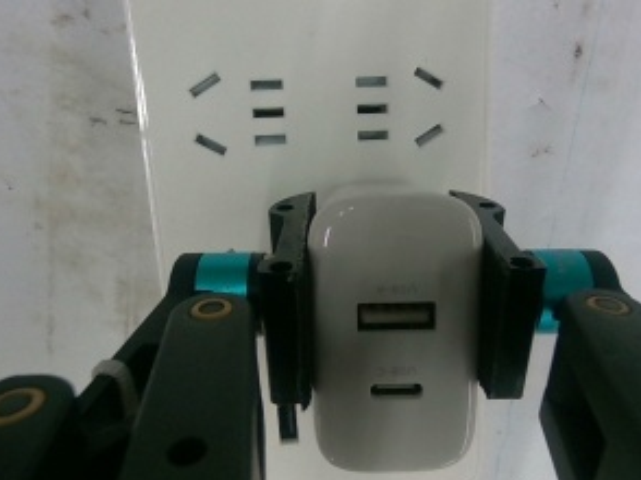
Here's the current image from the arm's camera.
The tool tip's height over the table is 4 centimeters.
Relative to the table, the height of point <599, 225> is 0 centimeters.
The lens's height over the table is 15 centimeters.
